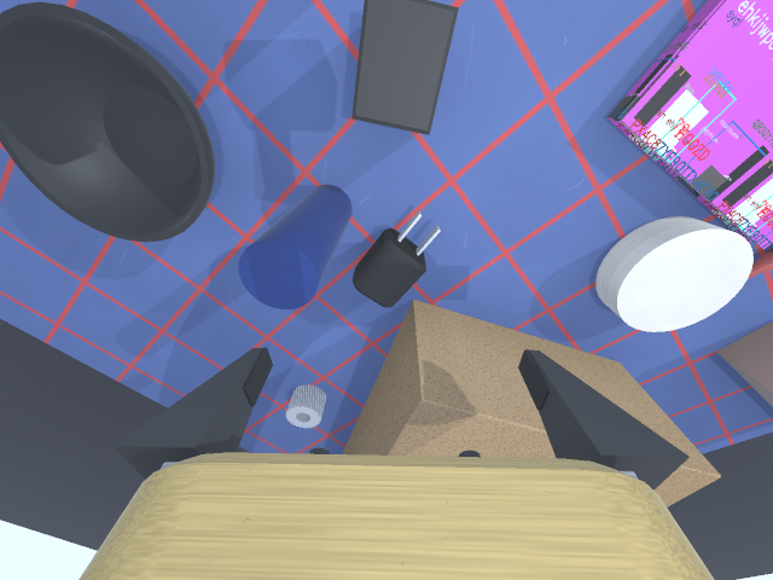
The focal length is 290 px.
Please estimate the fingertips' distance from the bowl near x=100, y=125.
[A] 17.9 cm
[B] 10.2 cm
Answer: [A]
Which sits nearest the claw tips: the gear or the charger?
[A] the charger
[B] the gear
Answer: [A]
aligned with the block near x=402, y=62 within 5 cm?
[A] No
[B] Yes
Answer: [A]
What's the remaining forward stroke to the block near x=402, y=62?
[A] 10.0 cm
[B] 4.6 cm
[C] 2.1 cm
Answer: [B]
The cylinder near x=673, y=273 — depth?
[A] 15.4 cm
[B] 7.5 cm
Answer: [A]
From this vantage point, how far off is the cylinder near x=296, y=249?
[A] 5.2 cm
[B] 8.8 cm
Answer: [B]
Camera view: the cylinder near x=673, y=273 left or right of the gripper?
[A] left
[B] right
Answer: [B]
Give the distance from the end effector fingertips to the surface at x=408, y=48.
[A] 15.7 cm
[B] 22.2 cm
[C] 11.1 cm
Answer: [C]
